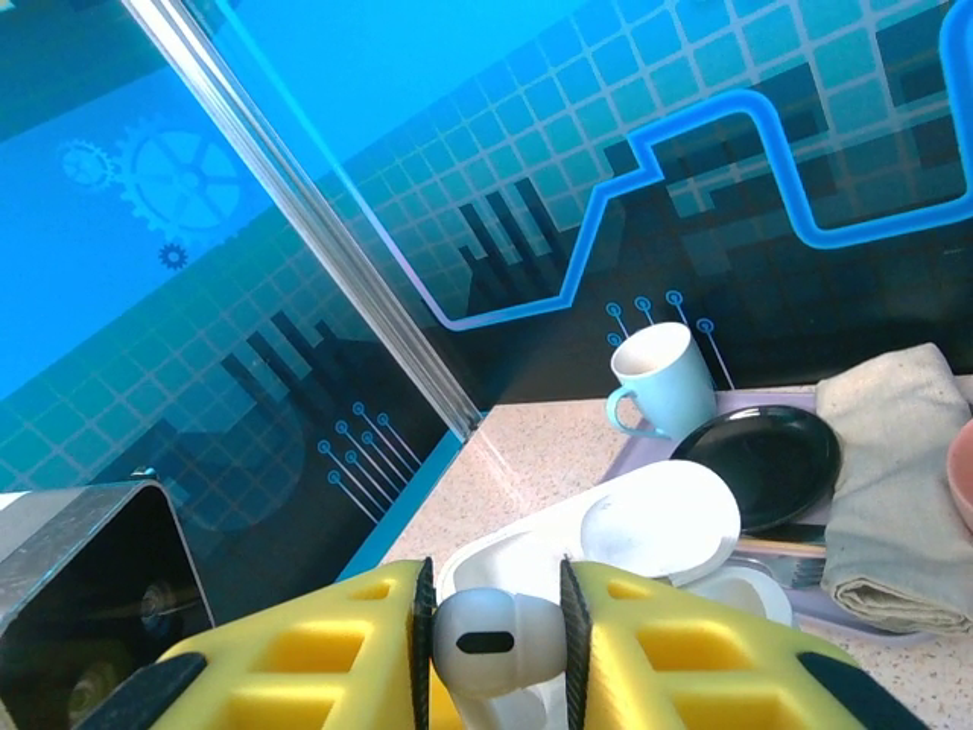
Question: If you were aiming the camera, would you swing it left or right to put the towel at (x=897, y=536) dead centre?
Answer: right

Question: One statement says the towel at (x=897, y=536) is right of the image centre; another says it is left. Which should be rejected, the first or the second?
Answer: the second

